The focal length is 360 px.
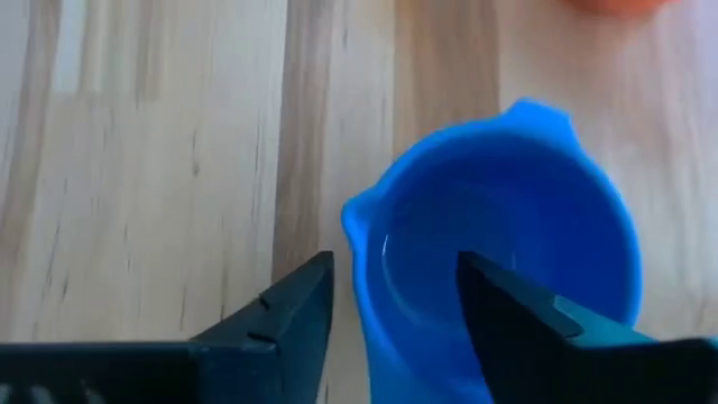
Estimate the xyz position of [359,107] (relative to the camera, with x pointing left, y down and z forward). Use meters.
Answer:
(0.003, -0.038, 0.145)

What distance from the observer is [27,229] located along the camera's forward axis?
0.433 ft

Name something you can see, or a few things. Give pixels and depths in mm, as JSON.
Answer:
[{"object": "blue measuring cup", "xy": [506, 213], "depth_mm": 131}]

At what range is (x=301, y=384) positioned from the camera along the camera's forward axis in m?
0.071

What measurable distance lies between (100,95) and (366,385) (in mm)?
149

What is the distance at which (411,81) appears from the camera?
14.8cm

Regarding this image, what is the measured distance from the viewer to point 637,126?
5.96 inches

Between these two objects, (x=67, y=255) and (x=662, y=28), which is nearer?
(x=67, y=255)

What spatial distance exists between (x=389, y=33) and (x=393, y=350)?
12.2 cm

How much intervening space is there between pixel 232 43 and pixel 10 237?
109 mm

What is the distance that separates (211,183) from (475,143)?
0.097m

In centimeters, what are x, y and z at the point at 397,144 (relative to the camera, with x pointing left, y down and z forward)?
(-1.2, -2.3, 14.4)

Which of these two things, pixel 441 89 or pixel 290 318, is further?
pixel 441 89

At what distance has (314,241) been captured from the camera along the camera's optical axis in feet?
0.452

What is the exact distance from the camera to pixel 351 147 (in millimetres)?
143

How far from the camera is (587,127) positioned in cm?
15.0

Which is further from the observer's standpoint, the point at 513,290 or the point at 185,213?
the point at 185,213

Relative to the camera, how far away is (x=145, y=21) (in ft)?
0.473
